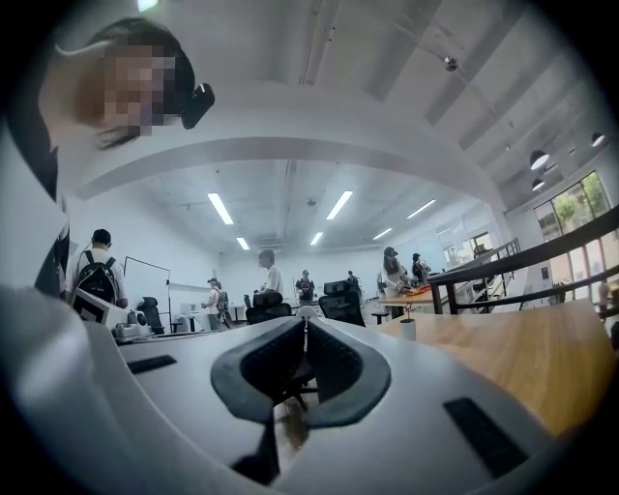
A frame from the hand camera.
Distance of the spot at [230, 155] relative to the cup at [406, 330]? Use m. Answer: 1.6 m.
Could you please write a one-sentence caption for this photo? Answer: A fisheye view from a gripper shows several people in a bright, white-walled workspace.
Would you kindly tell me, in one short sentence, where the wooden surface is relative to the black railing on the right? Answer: The wooden surface is below the curved black railing.
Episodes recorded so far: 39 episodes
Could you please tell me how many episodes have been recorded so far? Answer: 39 episodes
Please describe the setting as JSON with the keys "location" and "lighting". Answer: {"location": "indoor open workspace", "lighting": "bright ceiling lights and daylight from windows"}
